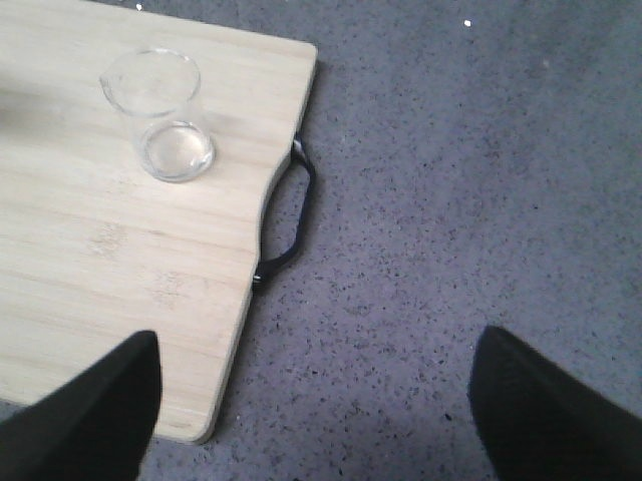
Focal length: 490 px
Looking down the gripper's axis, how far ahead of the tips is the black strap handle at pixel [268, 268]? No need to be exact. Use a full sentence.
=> Along the tool axis, the black strap handle at pixel [268, 268] sits beyond the tool tip by 15 centimetres.
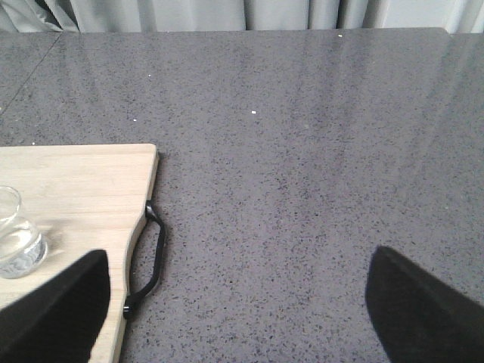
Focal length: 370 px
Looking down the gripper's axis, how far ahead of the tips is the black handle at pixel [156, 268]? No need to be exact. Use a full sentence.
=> Along the tool axis, the black handle at pixel [156, 268] sits beyond the tool tip by 16 centimetres.
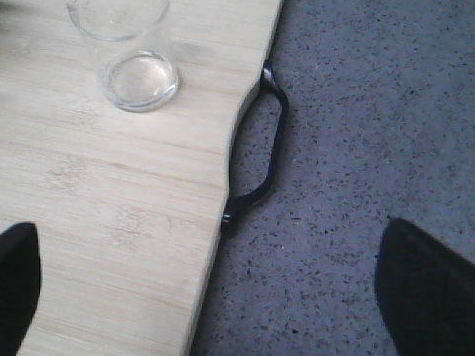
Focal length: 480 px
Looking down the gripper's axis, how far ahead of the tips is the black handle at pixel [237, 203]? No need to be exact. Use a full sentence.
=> Along the tool axis, the black handle at pixel [237, 203] sits beyond the tool tip by 11 centimetres.
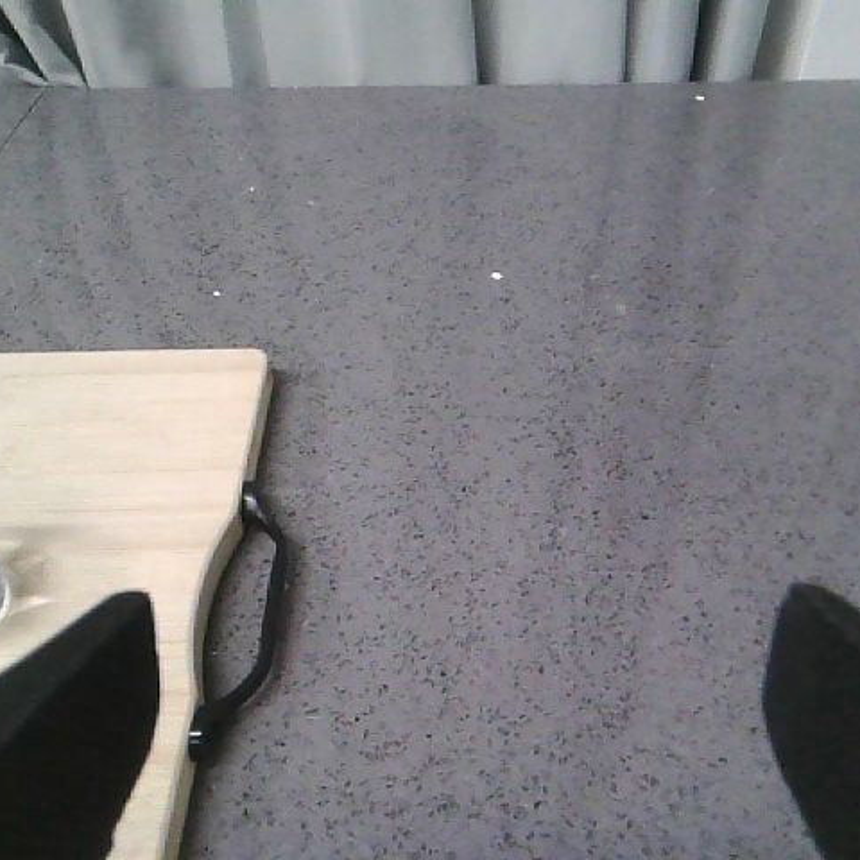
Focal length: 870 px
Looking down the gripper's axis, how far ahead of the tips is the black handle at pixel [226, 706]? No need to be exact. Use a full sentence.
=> Along the tool axis, the black handle at pixel [226, 706] sits beyond the tool tip by 14 centimetres.
